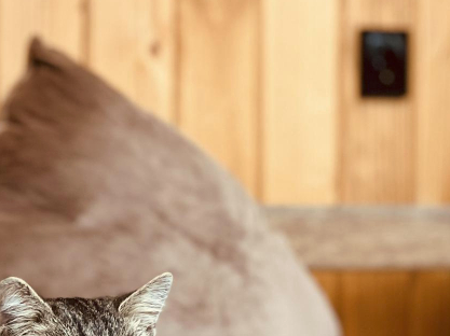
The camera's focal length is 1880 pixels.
Query: Is it the beige pillow at pixel [124, 234] or the black object at pixel [383, 64] that's closer to the camera?
Result: the beige pillow
Query: From where the camera stands, is point [406, 123] or point [28, 255] closer?
Result: point [28, 255]
Query: Give the depth of point [350, 2] relative to the camera.
Result: 8.0 feet
Query: Point [50, 114] — depth?
Result: 6.4 feet
Query: Now find how far the black object at pixel [383, 64] is from the beige pillow at pixel [124, 234].
Result: 2.5 feet
Query: Please compute the straight-line distance between point [350, 2] and point [50, 114].
Result: 2.2 feet
